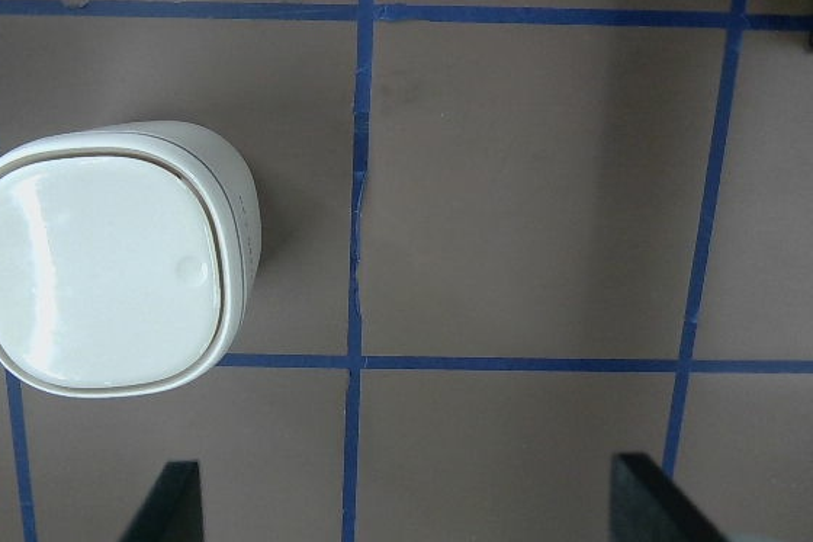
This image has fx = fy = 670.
The gripper needs to line up with the lid; what side-to-side move does that take? [millimeters] Digits only. Use signs: + is left.
Answer: 134
Tell me how much farther the gripper must advance to line up with the lid. [millimeters] Digits only.
Answer: 162
